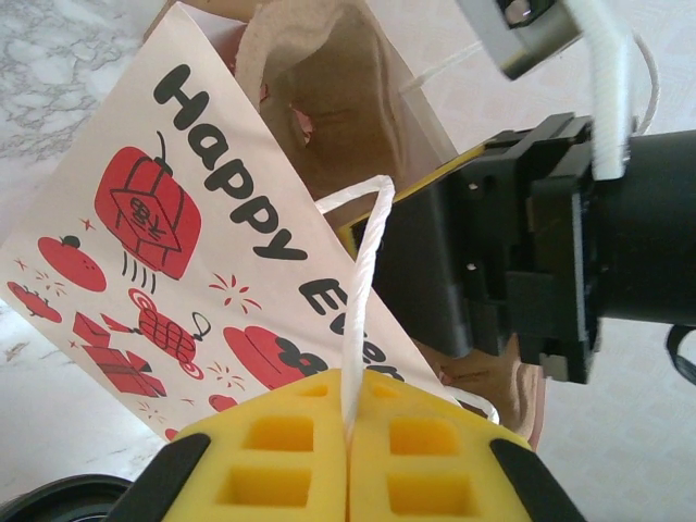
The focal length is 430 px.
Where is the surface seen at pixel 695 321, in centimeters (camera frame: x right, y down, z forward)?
(9.0, 1.6, 10.9)

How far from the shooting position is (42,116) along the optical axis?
1.073 ft

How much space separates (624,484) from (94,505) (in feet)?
2.228

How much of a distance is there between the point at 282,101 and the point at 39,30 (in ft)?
0.949

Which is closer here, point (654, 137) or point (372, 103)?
point (654, 137)

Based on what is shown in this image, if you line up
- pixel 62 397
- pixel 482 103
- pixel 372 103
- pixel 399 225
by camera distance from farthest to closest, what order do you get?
pixel 482 103 → pixel 62 397 → pixel 372 103 → pixel 399 225

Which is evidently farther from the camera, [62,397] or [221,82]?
[62,397]

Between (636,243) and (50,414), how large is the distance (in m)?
0.335

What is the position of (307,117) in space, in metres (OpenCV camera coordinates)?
(-0.019, -0.069, 0.206)

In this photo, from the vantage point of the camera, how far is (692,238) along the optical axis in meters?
0.102

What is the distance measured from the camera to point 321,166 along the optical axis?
218 mm

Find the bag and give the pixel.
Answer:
(163, 239)

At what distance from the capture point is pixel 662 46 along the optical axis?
41.3 centimetres

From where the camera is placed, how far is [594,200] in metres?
0.112

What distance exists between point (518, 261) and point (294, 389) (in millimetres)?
71

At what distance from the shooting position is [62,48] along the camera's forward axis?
354mm

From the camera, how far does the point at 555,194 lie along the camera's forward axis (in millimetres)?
95

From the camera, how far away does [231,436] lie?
64 millimetres
